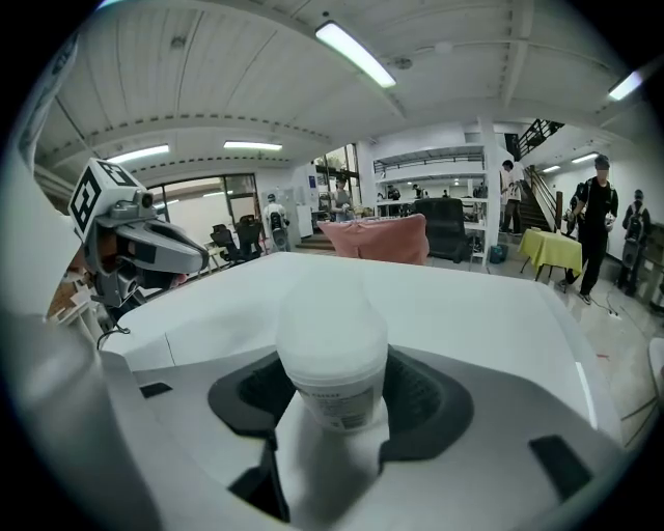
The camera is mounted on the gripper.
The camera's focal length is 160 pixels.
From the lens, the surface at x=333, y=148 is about 3.79 meters away.
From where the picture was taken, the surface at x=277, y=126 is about 2.57 meters away.
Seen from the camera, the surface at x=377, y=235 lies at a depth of 0.79 meters.
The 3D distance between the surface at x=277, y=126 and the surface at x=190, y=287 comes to 3.87 meters.
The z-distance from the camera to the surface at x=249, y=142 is 2.44 meters.
